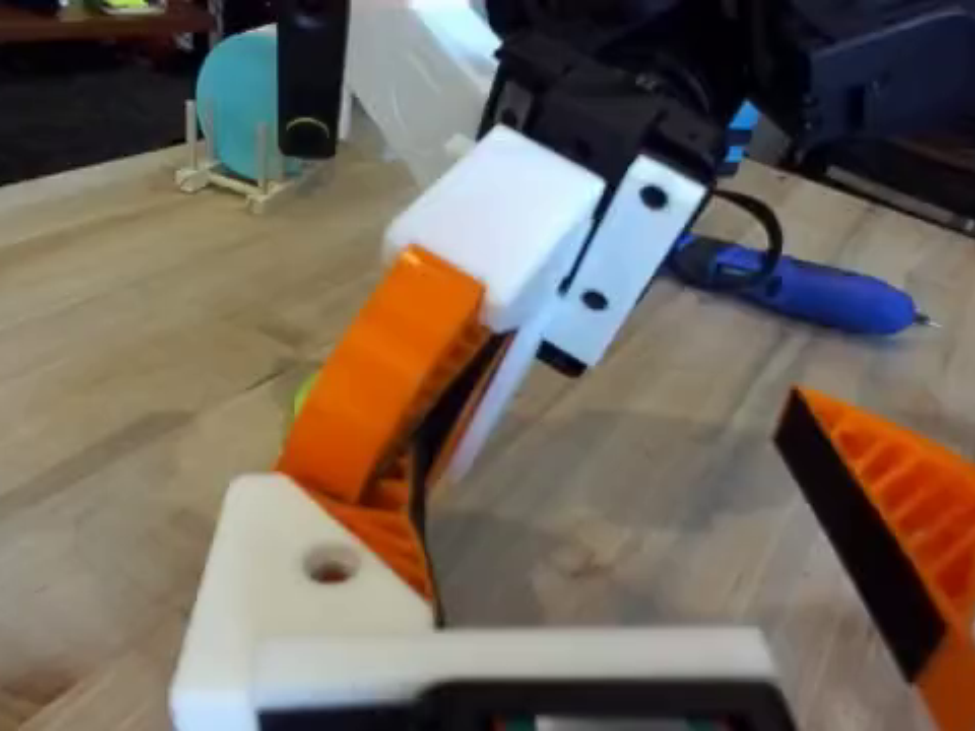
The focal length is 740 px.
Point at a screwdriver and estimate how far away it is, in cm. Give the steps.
Position in the image: (835, 297)
Opposite edges: (799, 320), (814, 263)
Size in pixels = √((814 − 799)² + (320 − 263)²) = 59 px
Actual size ≈ 4.6 cm
Distance from the camera = focal length × actual size / size in pixels = 740 × 4.6 / 59 = 57.7 cm
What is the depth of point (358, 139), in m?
0.746
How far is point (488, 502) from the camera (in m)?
0.387
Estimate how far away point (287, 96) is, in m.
0.302
